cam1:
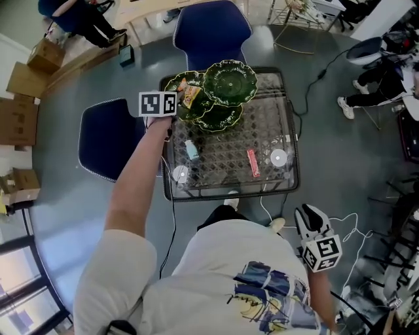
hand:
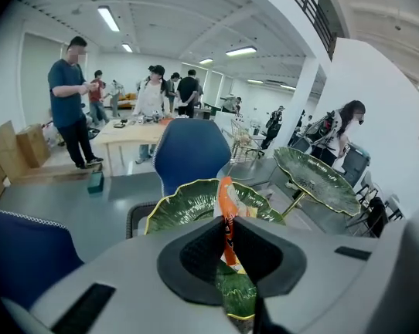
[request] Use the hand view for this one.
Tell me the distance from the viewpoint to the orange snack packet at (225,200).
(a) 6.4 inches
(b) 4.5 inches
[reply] b
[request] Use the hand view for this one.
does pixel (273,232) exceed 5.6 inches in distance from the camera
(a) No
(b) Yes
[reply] a
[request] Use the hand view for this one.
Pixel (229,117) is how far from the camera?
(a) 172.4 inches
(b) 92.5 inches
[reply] a
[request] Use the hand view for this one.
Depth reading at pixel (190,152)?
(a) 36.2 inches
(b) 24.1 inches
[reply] b
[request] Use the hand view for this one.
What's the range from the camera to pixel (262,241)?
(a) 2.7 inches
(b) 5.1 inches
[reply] a
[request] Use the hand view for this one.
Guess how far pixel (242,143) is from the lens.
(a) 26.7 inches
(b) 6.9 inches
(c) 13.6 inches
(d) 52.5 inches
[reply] d
